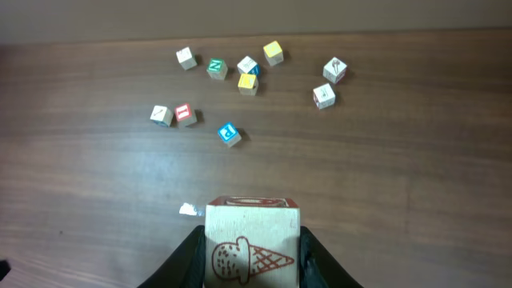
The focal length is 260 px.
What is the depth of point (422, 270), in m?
0.378
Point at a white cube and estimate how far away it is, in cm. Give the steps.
Location: (334, 68)
Edge pixels: (327, 63), (341, 77)
Span in the image = √((341 - 327)² + (77 - 63)²) = 20 px
Actual span ≈ 3.7 cm
Depth = focal length × actual span / span in the image = 260 × 3.7 / 20 = 48.1 cm
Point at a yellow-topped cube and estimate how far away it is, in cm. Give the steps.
Location: (273, 49)
Edge pixels: (269, 44), (278, 62)
Span in the image = √((278 - 269)² + (62 - 44)²) = 20 px
Actual span ≈ 4.1 cm
Depth = focal length × actual span / span in the image = 260 × 4.1 / 20 = 53.3 cm
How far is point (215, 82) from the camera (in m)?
0.550
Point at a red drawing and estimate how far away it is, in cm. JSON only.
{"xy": [242, 260], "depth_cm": 8.4}
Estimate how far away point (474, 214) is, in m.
0.387
